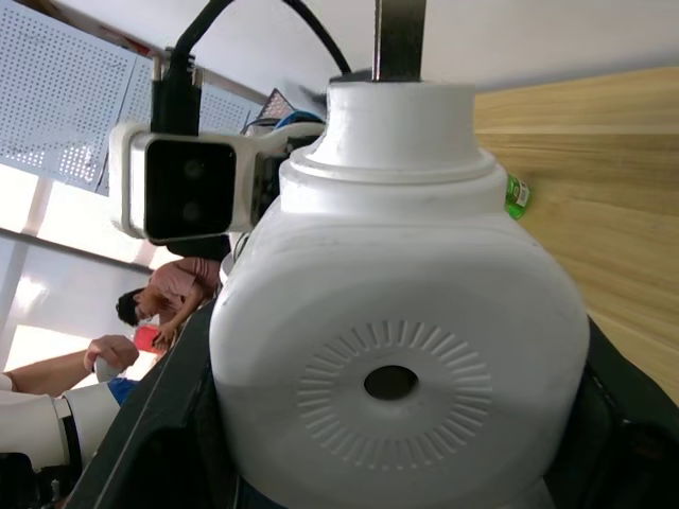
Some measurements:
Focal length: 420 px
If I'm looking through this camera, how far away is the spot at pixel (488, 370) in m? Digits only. 0.063
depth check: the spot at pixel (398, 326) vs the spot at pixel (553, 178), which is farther spot at pixel (553, 178)
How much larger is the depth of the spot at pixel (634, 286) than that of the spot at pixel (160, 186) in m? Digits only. 0.136
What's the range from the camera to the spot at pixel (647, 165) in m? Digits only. 0.314
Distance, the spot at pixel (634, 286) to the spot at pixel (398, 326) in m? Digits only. 0.313
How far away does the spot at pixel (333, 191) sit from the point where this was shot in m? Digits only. 0.061
